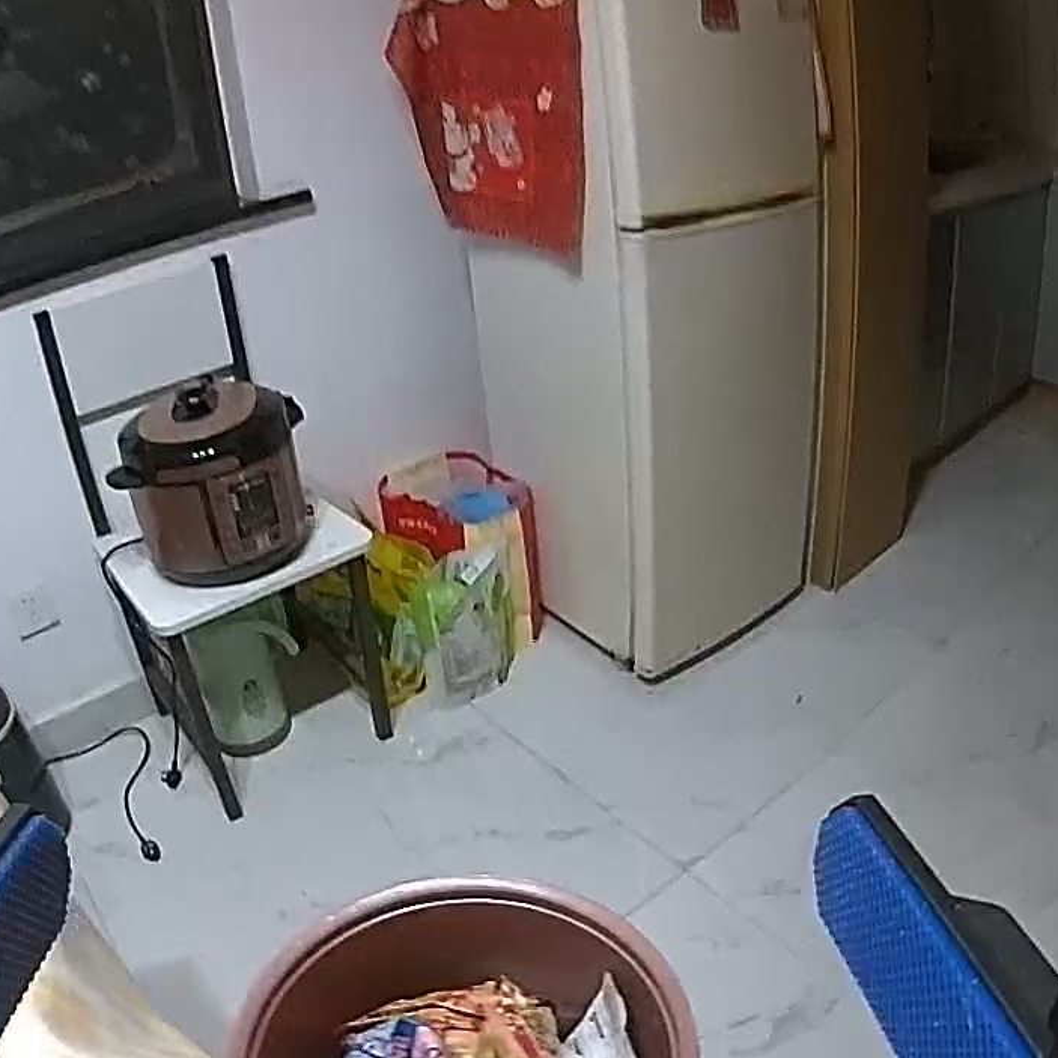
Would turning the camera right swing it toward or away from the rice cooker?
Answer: away from
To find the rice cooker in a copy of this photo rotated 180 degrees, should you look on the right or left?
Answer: right
